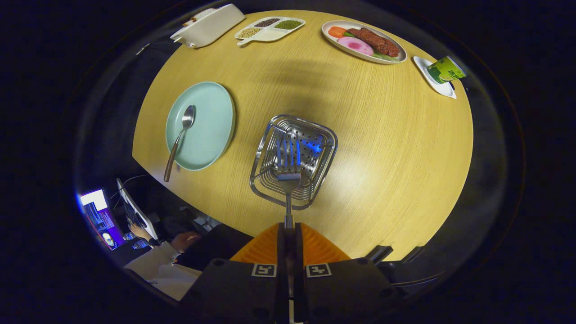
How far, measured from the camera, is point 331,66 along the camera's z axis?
0.678 ft

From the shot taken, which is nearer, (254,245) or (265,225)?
(254,245)

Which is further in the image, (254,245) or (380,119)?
(380,119)

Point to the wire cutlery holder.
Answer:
(293, 161)

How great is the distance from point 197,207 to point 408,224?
509mm

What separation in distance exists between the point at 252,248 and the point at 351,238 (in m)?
0.249

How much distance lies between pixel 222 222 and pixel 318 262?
0.293m

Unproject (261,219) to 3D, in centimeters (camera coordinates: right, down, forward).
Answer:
(-6.0, 11.8, 27.5)

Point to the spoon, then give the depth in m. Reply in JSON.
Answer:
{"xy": [179, 135], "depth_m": 0.256}

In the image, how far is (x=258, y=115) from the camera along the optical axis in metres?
0.241

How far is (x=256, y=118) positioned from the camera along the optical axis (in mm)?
242

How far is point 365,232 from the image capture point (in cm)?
25.2

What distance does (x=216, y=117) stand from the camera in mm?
246

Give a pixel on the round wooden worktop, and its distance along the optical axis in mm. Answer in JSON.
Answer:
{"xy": [382, 148], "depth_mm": 222}

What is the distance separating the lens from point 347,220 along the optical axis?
0.252 m

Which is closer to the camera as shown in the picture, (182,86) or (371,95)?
(371,95)

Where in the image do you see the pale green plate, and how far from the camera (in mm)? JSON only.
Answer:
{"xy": [211, 121], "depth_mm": 250}

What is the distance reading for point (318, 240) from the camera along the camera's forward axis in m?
0.104

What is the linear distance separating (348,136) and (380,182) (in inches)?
4.47

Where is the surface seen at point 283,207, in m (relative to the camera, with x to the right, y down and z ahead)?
(-0.015, 0.083, 0.263)

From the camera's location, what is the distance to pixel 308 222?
263 millimetres
